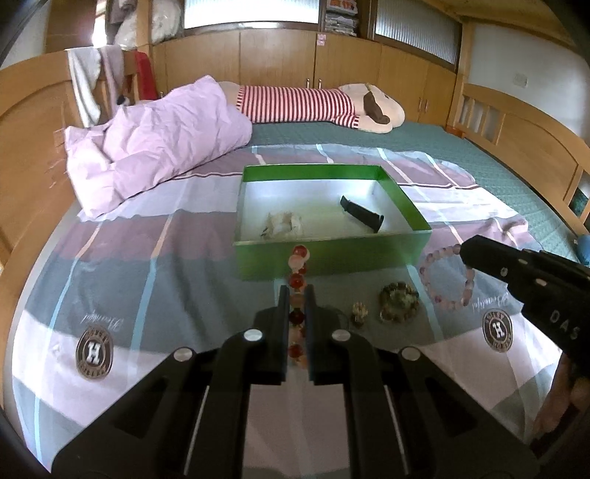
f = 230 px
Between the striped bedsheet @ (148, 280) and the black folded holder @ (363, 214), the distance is 37.0 centimeters.
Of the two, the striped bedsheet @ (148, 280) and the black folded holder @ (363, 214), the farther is the black folded holder.
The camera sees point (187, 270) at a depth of 30.3 centimeters.
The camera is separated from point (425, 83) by 103.8 centimeters.
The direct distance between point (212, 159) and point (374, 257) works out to 49.8 centimeters.
